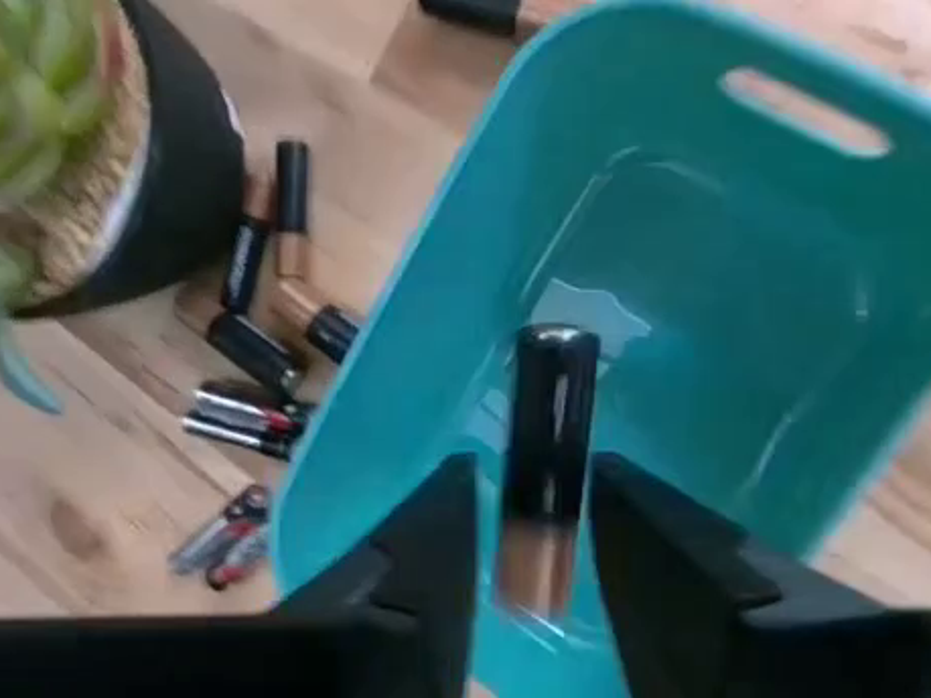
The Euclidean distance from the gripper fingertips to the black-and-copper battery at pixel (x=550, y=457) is 0.008 metres.
